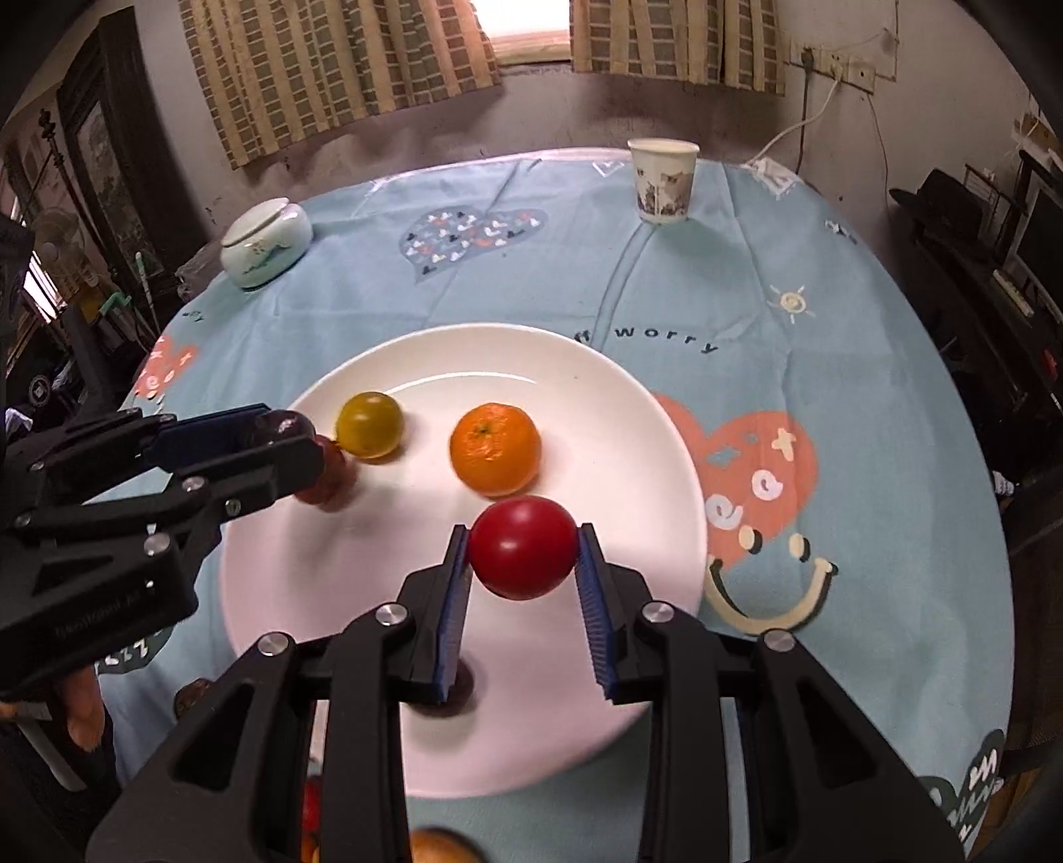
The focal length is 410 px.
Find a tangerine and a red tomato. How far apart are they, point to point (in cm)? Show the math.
Tangerine: pixel (496, 445), depth: about 18.7 cm
Red tomato: pixel (522, 540), depth: about 10.5 cm
Difference in the image plane: about 2.6 cm
Depth difference = 18.7 - 10.5 = 8.2 cm
Total distance = sqrt(difference in the image plane^2 + depth difference^2) = sqrt(2.6^2 + 8.2^2) = 8.6 cm
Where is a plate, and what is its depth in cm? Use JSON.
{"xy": [300, 570], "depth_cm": 20.0}
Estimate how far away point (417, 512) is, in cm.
21.4
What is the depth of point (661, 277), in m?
0.30
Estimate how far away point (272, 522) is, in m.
0.21
